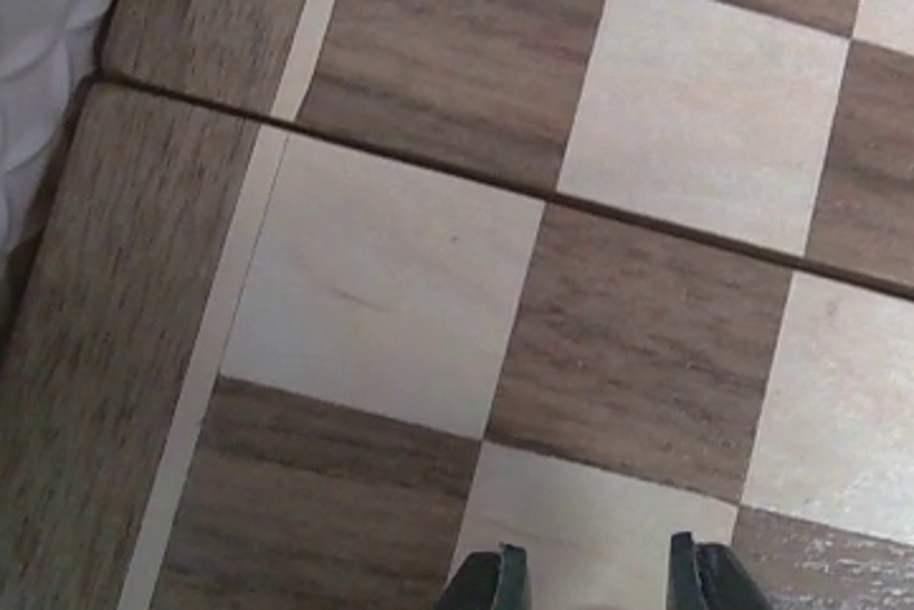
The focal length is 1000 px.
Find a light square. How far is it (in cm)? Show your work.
Location: (712, 99)
Edge pixels: (587, 83), (827, 146)
Size in pixels = √((827 − 587)² + (146 − 83)²) = 248 px
Real size ≈ 3.0 cm
Distance = focal length × real size / size in pixels = 1000 × 3.0 / 248 = 12.1 cm
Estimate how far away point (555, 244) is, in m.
0.117
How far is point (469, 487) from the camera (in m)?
0.113
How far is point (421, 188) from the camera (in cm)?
11.6
